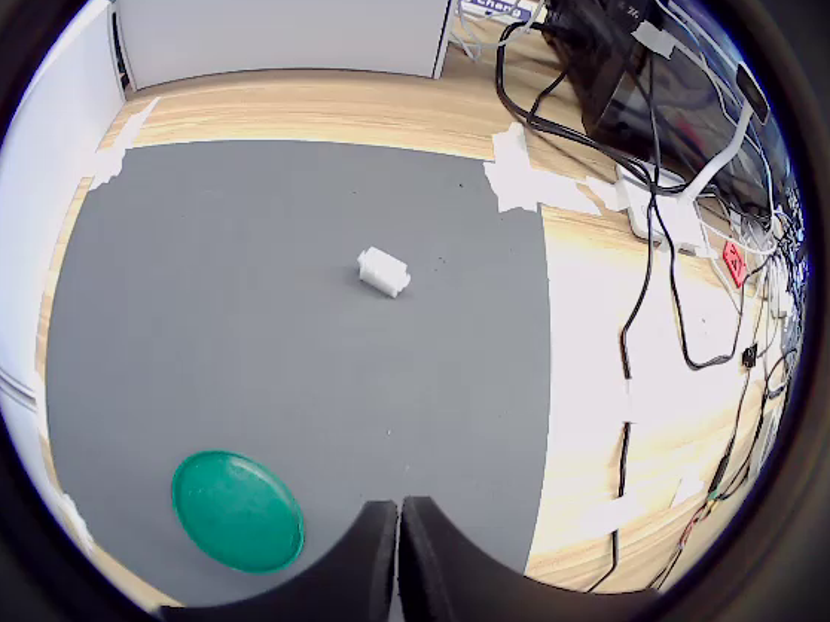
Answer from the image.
Operator: Not the length, the width: how wide is the white terminal?
Robot: 0.021 meters
Operator: If you measured the white terminal with a tape, what would you get along its longest side?
(1) 0.015 meters
(2) 0.032 meters
Robot: 2
Operator: Could you estimate how far the green lid is from the camera?
(1) 0.130 meters
(2) 0.184 meters
Robot: 2
